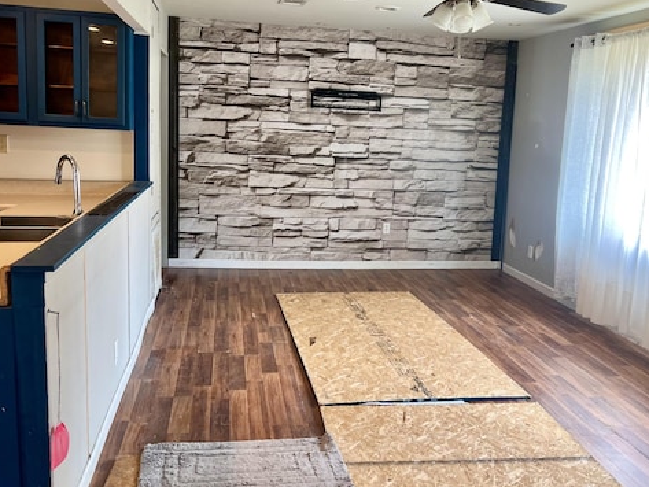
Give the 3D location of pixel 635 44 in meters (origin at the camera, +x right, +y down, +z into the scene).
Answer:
(2.21, -1.41, 4.31)

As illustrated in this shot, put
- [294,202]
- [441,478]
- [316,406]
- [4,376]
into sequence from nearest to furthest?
1. [4,376]
2. [441,478]
3. [316,406]
4. [294,202]

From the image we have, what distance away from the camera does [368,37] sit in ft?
20.1

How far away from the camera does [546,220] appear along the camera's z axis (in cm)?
580

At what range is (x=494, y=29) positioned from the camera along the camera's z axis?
18.5 ft

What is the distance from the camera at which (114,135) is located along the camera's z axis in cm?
468

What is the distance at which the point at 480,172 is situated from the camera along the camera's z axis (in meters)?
6.60

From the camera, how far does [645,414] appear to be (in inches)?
130

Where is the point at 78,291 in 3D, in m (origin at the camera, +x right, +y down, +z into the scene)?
(-0.92, 0.18, 2.39)

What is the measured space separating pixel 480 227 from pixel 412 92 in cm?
163

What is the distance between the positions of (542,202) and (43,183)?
14.2ft

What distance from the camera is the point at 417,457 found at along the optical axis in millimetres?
2778

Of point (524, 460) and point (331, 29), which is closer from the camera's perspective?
point (524, 460)

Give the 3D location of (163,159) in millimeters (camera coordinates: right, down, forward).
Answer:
(-1531, -802, 6000)

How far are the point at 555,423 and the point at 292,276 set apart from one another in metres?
3.36

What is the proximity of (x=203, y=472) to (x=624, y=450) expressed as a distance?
1.94 m

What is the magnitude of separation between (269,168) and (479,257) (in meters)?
2.48

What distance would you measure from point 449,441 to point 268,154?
12.8ft

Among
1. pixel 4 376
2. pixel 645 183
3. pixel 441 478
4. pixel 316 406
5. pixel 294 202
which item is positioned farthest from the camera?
pixel 294 202

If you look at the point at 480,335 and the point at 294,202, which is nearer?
the point at 480,335

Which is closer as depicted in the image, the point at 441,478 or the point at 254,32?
the point at 441,478

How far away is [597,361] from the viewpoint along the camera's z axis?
13.3ft

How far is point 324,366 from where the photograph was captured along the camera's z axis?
378cm
